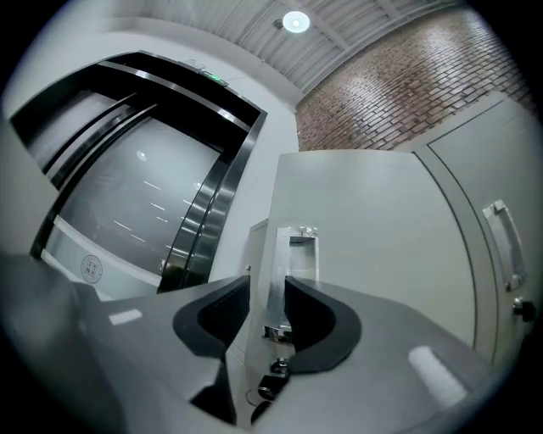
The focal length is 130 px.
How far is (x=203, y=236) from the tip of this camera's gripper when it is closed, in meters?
0.42

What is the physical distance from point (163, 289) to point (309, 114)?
250.4 centimetres

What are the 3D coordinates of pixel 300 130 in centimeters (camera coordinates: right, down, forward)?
(42.7, -123.2, 163.5)

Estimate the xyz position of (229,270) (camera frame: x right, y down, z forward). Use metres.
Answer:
(-0.162, 0.217, 0.462)

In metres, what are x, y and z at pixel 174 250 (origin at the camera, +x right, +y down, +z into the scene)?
(-0.465, 0.171, 0.518)

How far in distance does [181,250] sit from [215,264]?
249 millimetres

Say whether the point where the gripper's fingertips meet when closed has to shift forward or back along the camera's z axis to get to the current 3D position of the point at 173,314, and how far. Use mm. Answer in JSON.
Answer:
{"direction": "back", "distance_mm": 60}

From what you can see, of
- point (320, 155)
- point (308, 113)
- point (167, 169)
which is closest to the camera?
point (320, 155)

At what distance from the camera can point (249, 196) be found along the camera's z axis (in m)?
0.67

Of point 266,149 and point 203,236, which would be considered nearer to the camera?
point 203,236

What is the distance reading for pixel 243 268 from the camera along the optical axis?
1.494ft

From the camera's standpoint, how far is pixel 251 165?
764 millimetres

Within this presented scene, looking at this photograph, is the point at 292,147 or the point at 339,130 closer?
the point at 339,130

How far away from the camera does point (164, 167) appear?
0.61 meters

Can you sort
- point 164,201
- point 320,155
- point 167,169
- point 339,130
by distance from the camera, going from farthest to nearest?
point 339,130 → point 167,169 → point 164,201 → point 320,155

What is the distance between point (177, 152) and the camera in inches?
27.42

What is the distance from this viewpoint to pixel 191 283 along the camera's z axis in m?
0.36

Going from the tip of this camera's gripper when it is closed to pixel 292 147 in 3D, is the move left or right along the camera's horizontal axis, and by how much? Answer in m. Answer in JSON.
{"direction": "right", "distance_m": 0.240}

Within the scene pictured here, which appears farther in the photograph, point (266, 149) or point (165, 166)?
point (266, 149)

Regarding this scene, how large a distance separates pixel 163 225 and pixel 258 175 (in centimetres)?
59.6

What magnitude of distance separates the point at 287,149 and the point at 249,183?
0.75 metres

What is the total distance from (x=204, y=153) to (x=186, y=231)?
59.4cm

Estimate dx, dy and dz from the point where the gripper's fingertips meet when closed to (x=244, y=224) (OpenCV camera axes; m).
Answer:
(-0.116, -0.010, 0.478)

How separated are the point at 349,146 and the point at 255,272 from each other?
1033 mm

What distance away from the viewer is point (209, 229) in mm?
471

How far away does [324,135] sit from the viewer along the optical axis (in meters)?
1.12

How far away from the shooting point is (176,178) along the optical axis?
64.5cm
